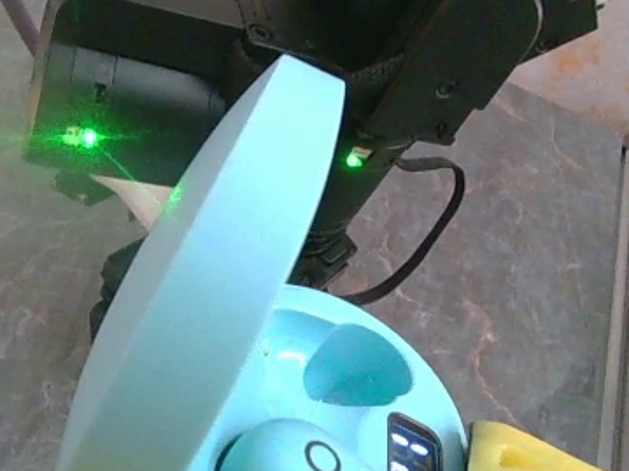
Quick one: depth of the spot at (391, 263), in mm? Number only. 480
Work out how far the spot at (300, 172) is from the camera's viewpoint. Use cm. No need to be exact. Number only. 7
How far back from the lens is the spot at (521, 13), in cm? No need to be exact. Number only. 17
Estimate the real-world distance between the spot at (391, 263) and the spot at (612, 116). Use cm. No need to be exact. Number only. 39
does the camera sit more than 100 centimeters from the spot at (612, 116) no
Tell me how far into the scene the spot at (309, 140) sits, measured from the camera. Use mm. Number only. 73
